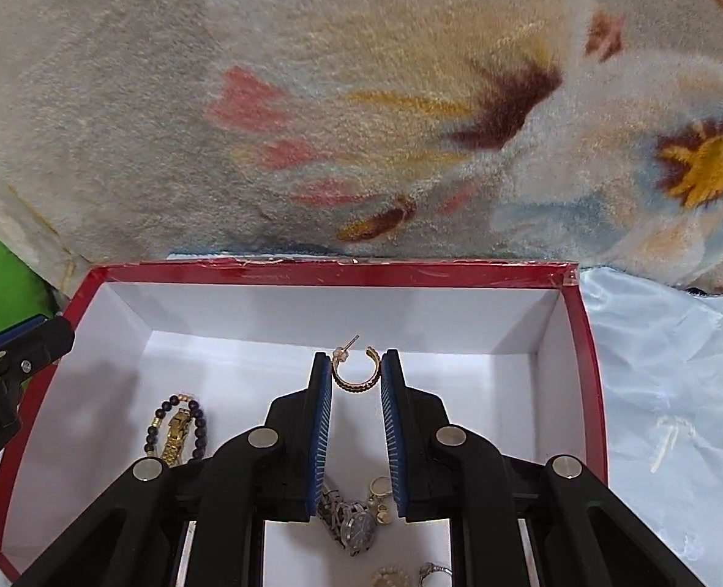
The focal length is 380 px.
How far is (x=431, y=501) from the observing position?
6.5 centimetres

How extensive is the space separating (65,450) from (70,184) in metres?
0.200

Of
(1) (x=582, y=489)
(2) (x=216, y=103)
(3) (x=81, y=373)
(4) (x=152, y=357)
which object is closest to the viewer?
(1) (x=582, y=489)

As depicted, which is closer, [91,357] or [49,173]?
[49,173]

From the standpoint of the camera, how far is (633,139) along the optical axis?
134 mm

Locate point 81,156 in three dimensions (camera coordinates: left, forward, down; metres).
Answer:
(0.187, 0.190, -0.088)

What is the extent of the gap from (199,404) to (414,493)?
0.772ft

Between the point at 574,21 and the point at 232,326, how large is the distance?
0.273 m

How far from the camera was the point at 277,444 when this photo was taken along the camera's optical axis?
0.076 m

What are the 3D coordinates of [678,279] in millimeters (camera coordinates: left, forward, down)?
(-227, 202, -6)

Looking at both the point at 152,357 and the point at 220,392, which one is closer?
the point at 220,392

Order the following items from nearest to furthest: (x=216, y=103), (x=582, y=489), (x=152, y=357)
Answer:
(x=582, y=489) < (x=216, y=103) < (x=152, y=357)

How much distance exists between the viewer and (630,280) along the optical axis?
21.0 centimetres

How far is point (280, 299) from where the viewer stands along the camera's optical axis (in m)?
0.224

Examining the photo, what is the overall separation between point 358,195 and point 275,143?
5.3 cm

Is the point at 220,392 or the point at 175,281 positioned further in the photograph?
the point at 220,392

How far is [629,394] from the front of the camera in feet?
0.613

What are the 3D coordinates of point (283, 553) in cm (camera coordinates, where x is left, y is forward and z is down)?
(4.5, 18.5, 15.6)

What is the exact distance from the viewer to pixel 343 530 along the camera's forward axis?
0.599 ft

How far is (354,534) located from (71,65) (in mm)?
302

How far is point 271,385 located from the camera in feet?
0.842

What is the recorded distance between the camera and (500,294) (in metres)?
0.184

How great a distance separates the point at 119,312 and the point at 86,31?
22.1 cm
